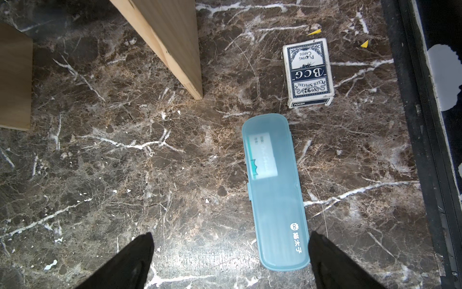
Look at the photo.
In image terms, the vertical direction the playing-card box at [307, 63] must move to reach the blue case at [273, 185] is down.
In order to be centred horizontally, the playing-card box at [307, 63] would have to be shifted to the left.
